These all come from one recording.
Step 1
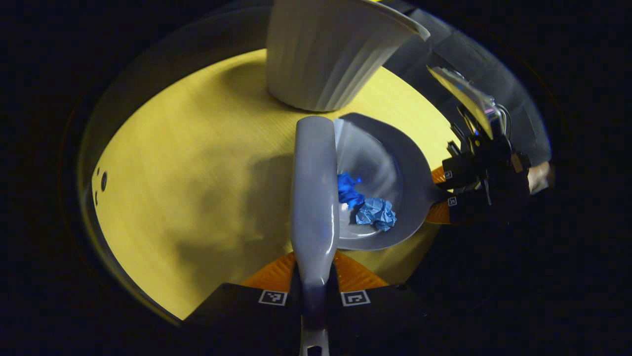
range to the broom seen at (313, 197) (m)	0.109
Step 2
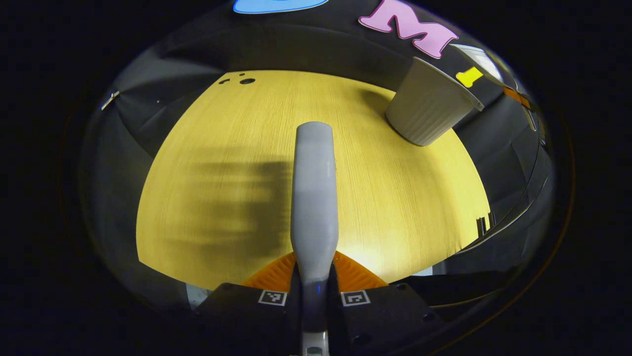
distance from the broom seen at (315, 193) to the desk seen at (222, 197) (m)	0.147
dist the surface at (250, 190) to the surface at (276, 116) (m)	0.163
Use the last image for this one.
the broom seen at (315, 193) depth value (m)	0.109
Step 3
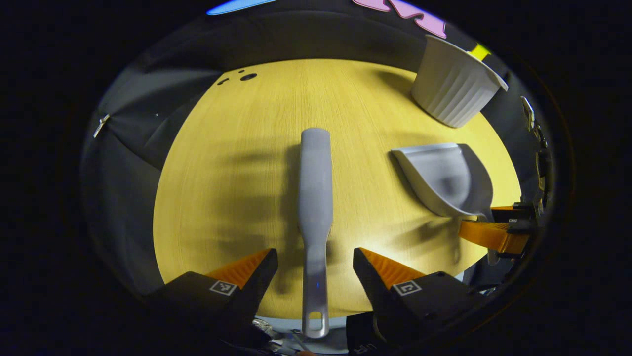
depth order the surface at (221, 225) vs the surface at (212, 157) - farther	surface at (212, 157)
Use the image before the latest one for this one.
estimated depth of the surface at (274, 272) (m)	0.095
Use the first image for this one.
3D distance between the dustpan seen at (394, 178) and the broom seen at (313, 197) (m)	0.169
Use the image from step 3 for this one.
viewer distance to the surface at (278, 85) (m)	0.265
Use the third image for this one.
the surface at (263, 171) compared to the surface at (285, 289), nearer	surface at (285, 289)
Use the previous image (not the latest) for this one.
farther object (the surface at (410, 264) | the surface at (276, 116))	surface at (276, 116)
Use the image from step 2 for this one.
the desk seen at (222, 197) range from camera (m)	0.185
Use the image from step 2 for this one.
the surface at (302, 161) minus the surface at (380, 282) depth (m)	0.041
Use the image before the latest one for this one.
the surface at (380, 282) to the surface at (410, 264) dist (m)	0.165
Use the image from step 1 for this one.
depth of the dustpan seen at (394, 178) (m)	0.222
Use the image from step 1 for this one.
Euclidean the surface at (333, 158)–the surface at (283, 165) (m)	0.100
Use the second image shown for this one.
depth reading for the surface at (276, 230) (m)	0.181
